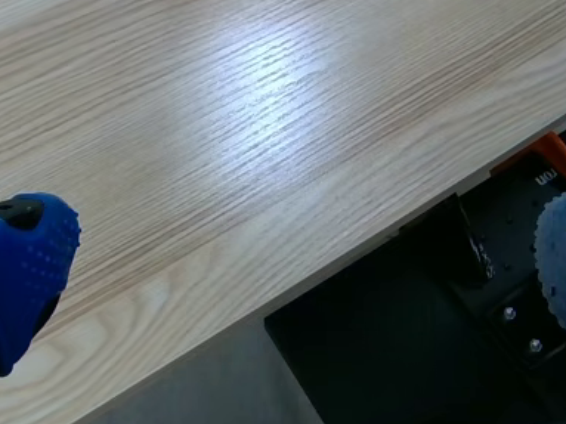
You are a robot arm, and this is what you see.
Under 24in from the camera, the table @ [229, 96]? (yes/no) yes
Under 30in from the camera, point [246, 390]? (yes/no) no
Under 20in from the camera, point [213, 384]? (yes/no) no
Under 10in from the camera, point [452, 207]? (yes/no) no
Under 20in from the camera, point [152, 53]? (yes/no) yes
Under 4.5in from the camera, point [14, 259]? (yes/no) yes
